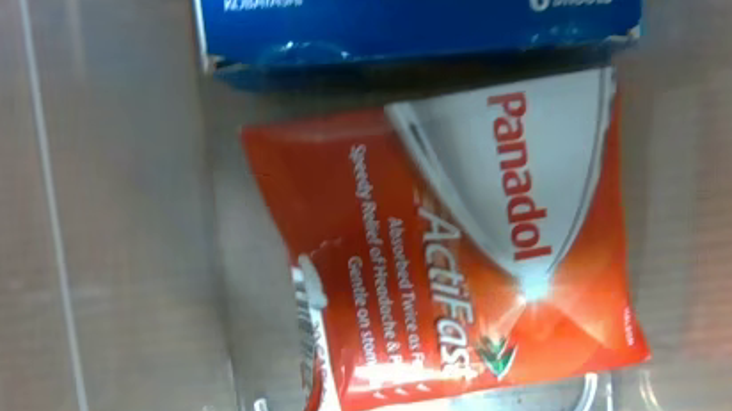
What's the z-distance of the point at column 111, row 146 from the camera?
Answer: 0.169 meters.
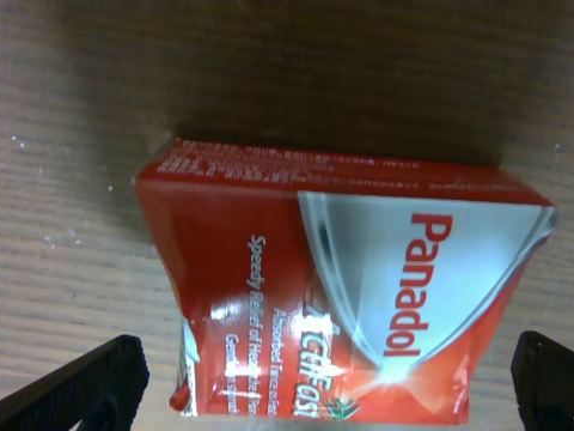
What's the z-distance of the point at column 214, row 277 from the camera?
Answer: 0.080 meters.
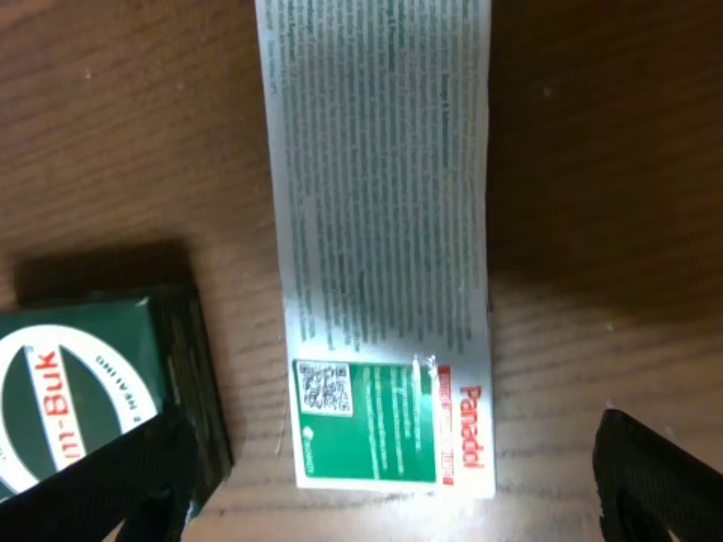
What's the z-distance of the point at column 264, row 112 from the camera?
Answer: 0.134 meters.
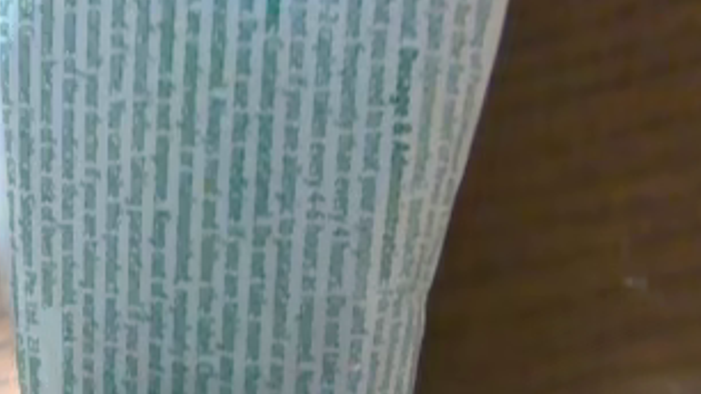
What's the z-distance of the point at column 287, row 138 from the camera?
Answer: 0.069 meters.
